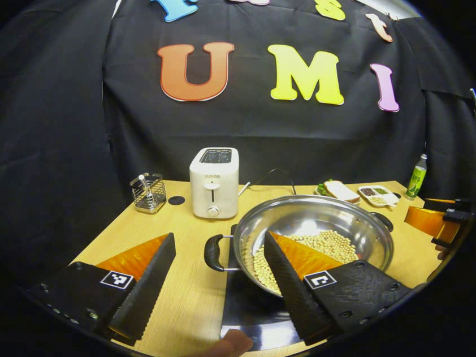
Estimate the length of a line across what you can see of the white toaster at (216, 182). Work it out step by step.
True span ≈ 10.8 cm
Edge pixels: (190, 182), (238, 182)
Span in the image = 238 - 190 = 48 px
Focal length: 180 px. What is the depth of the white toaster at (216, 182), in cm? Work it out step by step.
Depth = focal length · true span / span in the image = 180 · 10.8 / 48 = 40.5 cm
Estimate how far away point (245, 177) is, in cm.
72.5
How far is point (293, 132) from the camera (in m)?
0.67
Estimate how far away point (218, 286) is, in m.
0.23
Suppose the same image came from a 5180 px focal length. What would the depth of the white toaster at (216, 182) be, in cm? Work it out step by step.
Depth = focal length · true span / span in the image = 5180 · 10.8 / 48 = 1165.5 cm
